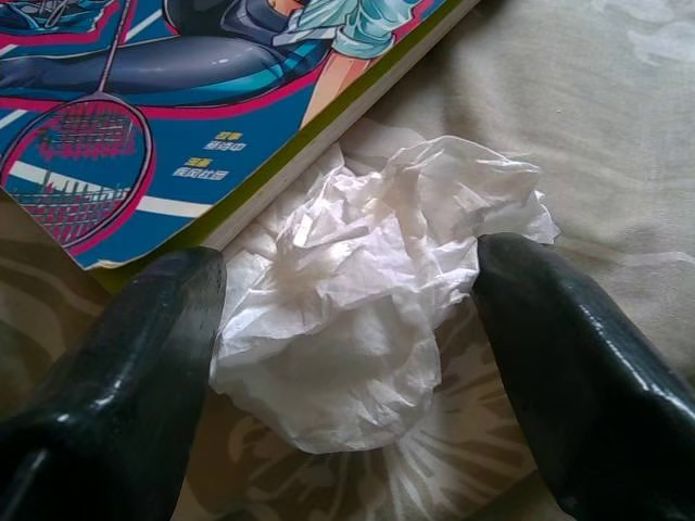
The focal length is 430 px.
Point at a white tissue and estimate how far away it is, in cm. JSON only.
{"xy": [345, 276], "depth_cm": 8.4}
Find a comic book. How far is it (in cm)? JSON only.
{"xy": [158, 118], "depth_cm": 10.5}
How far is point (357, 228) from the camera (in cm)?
9.5
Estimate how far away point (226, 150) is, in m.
0.098
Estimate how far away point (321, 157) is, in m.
0.112
